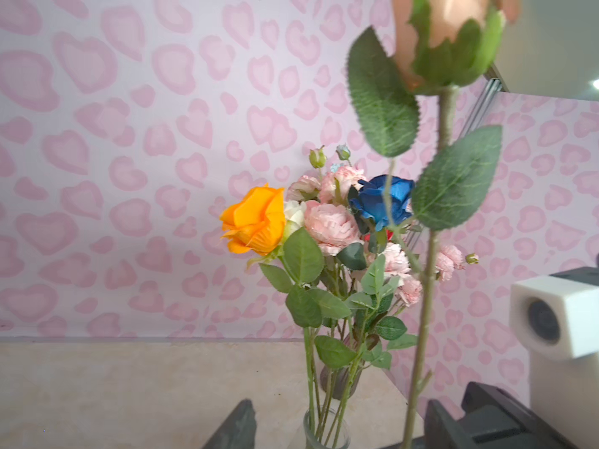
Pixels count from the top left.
Getting the fingertips onto the stem at pixel <447, 96> requires moving 4 centimetres to the right, 9 centimetres up and 6 centimetres forward.
